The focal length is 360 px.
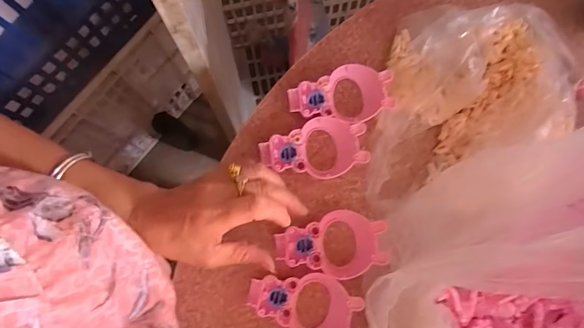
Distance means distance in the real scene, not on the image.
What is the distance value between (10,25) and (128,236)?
469mm

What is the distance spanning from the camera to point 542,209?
281mm

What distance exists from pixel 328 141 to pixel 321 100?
43 millimetres

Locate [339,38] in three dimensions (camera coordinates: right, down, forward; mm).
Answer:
(52, -137, 393)

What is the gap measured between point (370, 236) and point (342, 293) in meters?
0.057

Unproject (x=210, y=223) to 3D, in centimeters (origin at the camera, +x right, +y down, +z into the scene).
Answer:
(-6.2, 4.5, 27.4)

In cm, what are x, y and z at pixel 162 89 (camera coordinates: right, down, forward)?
(-35.8, -20.6, 99.1)

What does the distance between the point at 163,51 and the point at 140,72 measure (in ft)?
0.255

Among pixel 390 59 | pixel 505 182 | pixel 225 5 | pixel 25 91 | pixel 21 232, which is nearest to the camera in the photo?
pixel 21 232

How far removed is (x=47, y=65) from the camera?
642 millimetres

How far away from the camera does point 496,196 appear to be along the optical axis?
0.982 feet

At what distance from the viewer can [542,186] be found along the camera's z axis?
11.13 inches

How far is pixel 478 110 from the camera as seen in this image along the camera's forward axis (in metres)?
0.361

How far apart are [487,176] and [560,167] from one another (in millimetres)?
50

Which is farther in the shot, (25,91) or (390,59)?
(25,91)

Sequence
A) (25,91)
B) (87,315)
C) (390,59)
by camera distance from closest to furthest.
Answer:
(87,315) < (390,59) < (25,91)

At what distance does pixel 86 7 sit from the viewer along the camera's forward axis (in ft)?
2.027

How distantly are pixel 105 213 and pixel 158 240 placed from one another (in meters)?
0.047

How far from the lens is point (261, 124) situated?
37.7 cm

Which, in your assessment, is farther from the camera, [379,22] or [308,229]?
[379,22]

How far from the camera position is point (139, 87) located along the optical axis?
91.2 cm

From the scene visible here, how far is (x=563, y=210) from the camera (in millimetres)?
273

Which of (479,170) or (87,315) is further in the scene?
(479,170)
